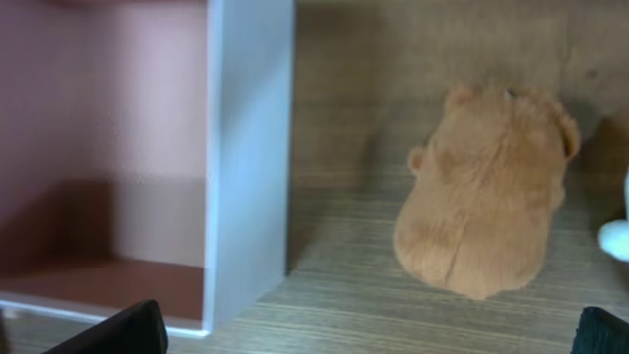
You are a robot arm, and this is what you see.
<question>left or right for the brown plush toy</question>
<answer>right</answer>
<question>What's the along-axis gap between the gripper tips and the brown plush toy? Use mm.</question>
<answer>103</answer>
